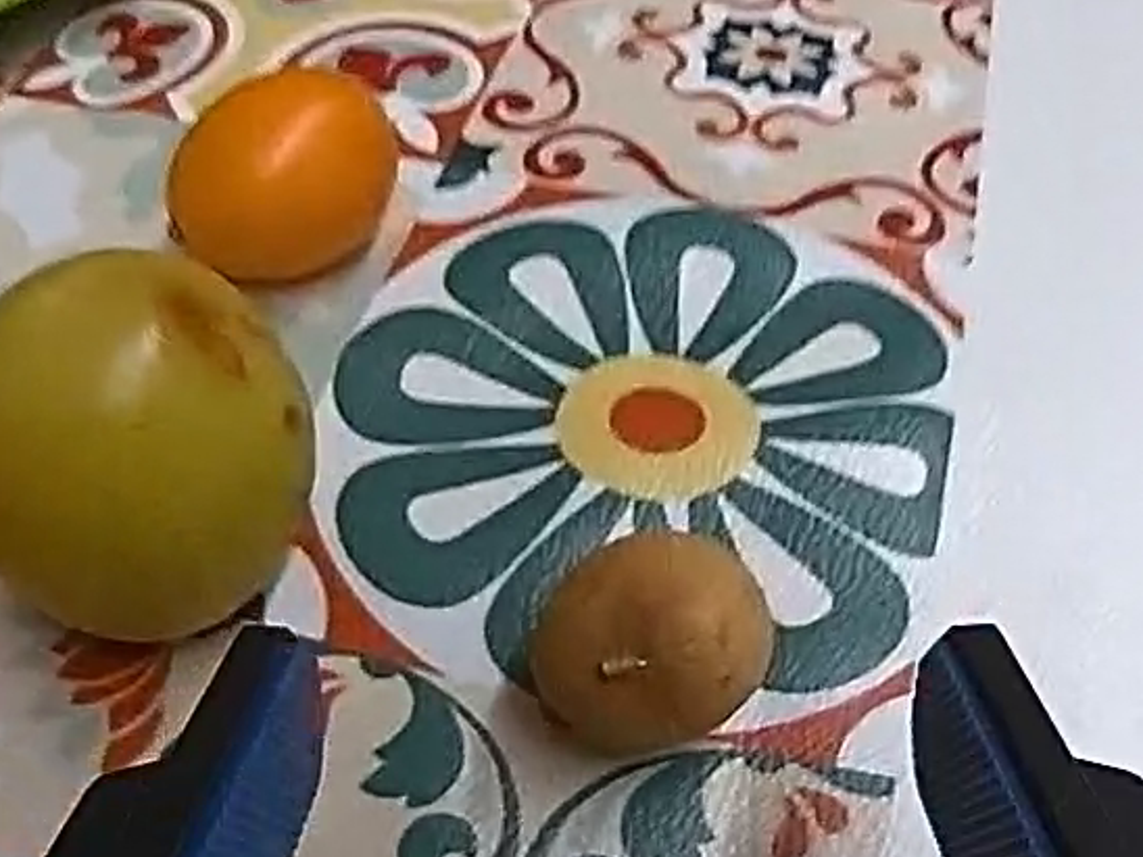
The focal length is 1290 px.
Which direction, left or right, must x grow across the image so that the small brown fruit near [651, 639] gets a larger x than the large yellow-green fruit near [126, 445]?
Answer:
right
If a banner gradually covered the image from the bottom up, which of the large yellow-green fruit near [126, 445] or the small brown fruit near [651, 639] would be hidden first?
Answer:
the small brown fruit
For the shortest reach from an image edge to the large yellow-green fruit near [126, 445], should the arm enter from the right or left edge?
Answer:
left
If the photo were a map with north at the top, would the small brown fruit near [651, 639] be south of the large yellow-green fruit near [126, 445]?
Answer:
yes
